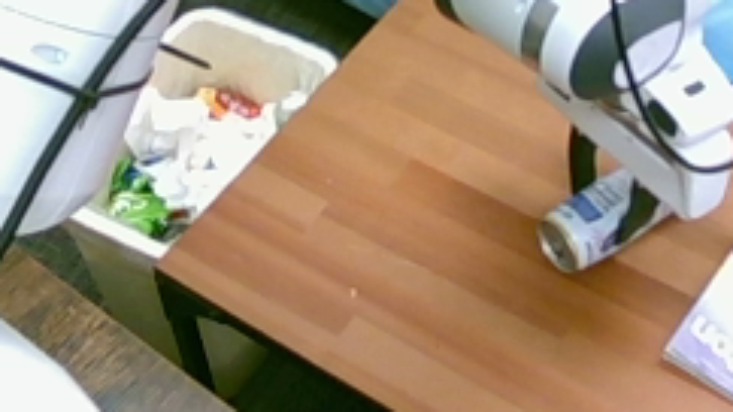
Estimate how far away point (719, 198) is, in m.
0.95
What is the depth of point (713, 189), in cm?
93.9
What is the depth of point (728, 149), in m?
0.93
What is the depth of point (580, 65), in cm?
82.1
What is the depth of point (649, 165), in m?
0.97
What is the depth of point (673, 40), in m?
0.85
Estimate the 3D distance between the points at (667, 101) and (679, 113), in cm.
1.3
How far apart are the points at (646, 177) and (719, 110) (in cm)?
9.6
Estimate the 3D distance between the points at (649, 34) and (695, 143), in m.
0.14
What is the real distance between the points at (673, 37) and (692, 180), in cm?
13.4
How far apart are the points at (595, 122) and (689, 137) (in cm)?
12.5
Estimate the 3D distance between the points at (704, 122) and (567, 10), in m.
0.16
